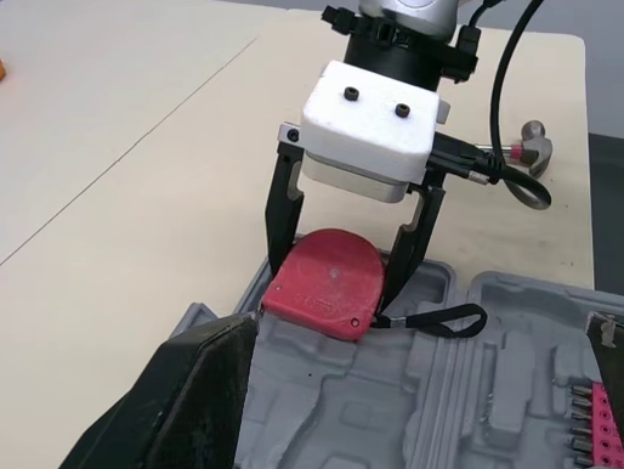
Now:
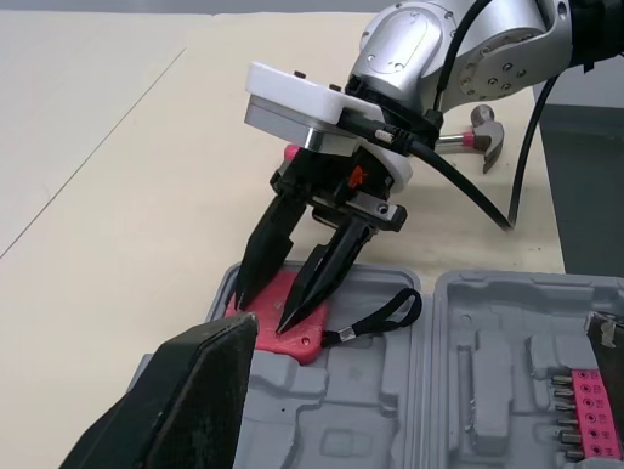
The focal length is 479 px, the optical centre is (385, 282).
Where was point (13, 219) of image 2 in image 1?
[89, 168]
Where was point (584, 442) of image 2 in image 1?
[595, 452]
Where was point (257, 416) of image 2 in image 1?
[285, 376]
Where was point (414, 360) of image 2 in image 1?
[440, 348]
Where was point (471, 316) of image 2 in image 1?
[501, 318]
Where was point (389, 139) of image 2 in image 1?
moved
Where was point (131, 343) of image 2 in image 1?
[179, 294]
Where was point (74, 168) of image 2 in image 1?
[149, 130]
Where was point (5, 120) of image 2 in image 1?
[94, 80]
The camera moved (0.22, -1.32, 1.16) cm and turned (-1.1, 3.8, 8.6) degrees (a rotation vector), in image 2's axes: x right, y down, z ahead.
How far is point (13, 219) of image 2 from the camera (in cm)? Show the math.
In image 1: (89, 168)
Lens distortion: too large to triangulate
Depth by eye ≈ 36.3 cm
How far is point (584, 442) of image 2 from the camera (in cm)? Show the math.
In image 1: (595, 452)
Lens distortion: small
With the camera's turn undone = (595, 452) rotated by (1.1, -3.8, -8.6) degrees = (578, 407)
Shift in y = 407 − 442 = -35 px
Pixels from centre = 407 − 282 = 125 px
Depth = (focal length × move down − pixels from centre × move ahead) / shift = (479 × (-1.32) − 125 × 1.16) / (-35) = (-632.28 − 145) / (-35) = -777.28 / (-35) = 22.2 cm
